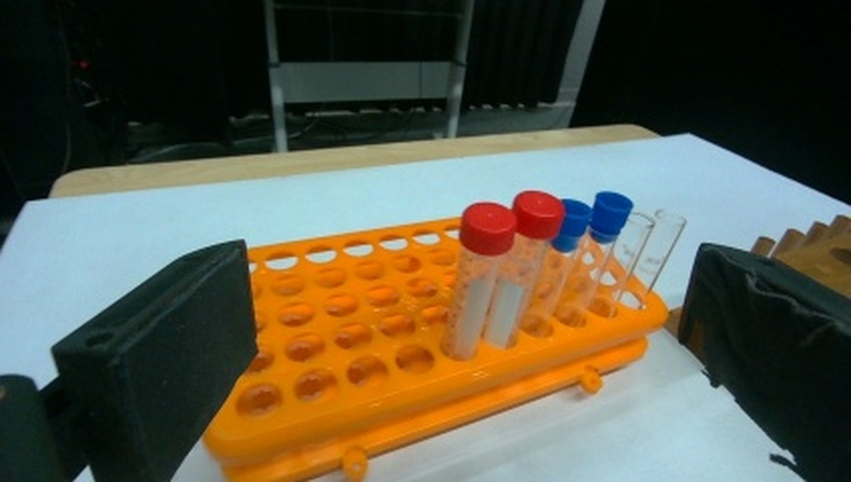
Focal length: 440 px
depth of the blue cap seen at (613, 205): 8 inches
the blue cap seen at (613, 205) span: 1 inch
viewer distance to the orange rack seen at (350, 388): 7 inches
